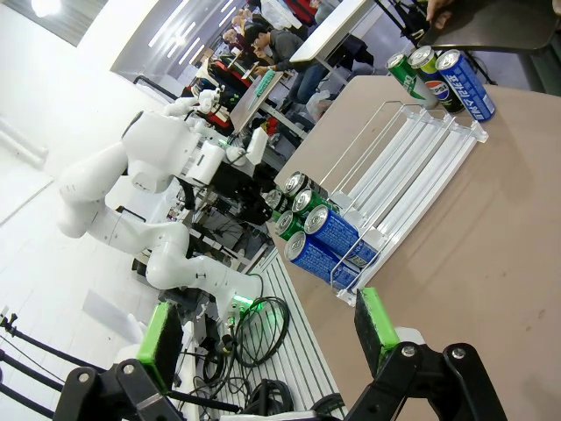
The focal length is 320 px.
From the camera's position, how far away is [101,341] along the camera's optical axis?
2478 millimetres

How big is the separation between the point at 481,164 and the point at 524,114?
0.122 m

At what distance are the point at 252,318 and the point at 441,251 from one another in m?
0.732

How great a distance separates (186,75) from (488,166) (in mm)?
5630

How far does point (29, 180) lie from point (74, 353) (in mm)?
2465

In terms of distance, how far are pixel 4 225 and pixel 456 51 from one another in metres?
3.777

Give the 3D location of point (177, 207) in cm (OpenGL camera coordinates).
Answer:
(-89.8, 9.7, -268.0)

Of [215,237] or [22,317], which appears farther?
[215,237]

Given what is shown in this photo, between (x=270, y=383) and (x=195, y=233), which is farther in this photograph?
(x=195, y=233)

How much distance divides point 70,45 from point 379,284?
14.550 feet

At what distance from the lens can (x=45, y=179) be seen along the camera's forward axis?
3.484 metres

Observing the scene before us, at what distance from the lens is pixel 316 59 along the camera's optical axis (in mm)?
1819

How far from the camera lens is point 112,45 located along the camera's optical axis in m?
3.202

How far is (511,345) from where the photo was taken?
0.898 feet

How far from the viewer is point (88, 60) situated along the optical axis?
318.0cm

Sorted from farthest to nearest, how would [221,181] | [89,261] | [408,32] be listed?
1. [89,261]
2. [408,32]
3. [221,181]

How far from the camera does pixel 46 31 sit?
274.8 cm

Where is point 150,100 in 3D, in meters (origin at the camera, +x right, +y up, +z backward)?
(-1.682, 1.525, -3.693)

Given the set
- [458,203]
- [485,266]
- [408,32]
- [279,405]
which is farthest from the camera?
[408,32]

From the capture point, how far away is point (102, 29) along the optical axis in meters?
3.060

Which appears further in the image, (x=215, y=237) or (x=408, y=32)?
(x=215, y=237)

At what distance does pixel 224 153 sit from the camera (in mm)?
531

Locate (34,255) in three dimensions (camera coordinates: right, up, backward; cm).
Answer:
(-250.4, -37.7, -254.6)
